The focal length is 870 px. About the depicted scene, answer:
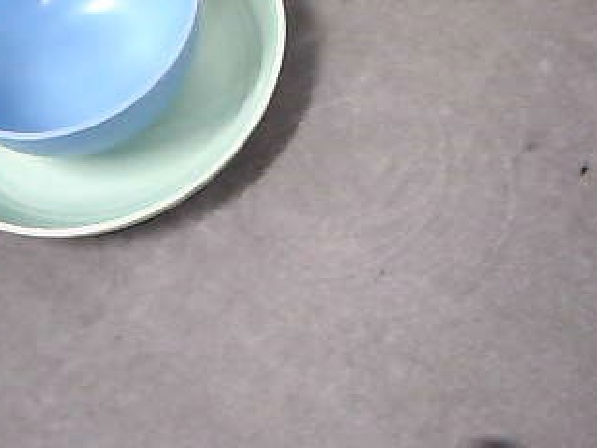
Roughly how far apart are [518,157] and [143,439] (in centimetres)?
20.5

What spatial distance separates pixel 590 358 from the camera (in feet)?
1.180

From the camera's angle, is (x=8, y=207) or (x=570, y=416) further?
(x=8, y=207)

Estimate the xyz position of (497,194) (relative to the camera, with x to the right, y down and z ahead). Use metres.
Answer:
(0.086, -0.013, 0.392)

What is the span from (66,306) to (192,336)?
6.3cm

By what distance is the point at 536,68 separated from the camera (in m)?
0.417

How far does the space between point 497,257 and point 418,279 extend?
3.4 cm

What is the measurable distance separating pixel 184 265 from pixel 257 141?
71 millimetres

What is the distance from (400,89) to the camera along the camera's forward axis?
41.9 centimetres

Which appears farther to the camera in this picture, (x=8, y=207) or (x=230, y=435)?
(x=8, y=207)

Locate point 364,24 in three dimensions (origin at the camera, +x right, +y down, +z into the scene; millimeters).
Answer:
(32, -98, 437)

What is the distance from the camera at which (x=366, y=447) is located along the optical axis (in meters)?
0.352

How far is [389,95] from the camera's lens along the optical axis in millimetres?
419

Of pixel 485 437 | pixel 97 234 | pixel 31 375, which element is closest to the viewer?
pixel 485 437

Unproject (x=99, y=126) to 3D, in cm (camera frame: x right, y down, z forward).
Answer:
(-8.4, -4.1, 36.3)

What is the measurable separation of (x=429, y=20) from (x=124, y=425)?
0.240 m

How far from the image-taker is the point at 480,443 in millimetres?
349

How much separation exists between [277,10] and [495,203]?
0.134m

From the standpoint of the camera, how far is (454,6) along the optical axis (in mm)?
436

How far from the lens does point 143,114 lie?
0.377 m

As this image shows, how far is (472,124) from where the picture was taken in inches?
16.05

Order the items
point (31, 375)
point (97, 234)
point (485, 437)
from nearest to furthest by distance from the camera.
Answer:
1. point (485, 437)
2. point (31, 375)
3. point (97, 234)

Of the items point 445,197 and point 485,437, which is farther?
point 445,197
